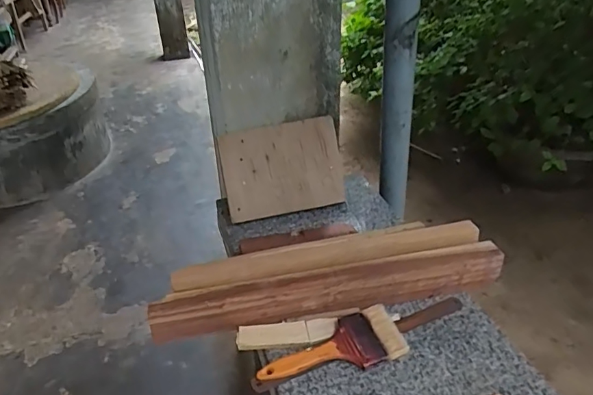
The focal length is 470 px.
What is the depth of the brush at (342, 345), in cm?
58.0
